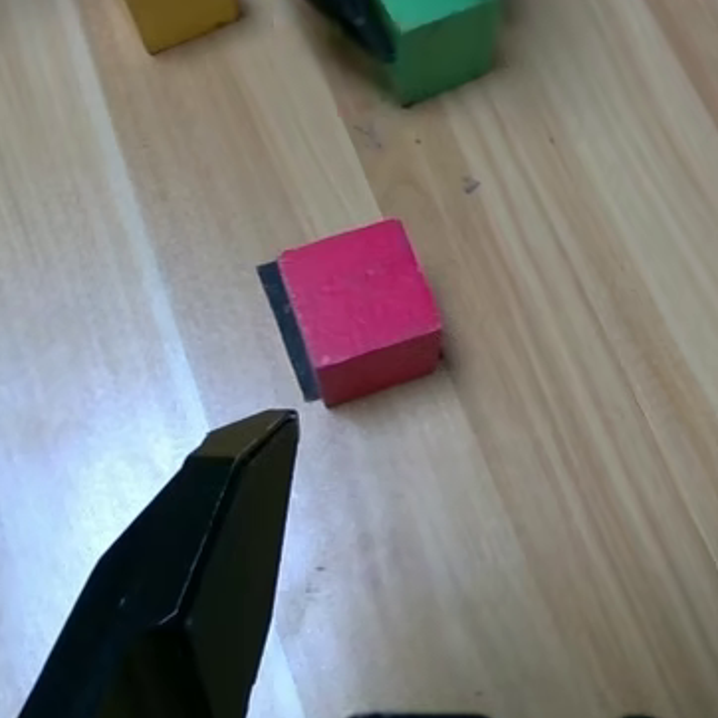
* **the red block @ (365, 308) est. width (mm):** 39
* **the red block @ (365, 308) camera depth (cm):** 23.1
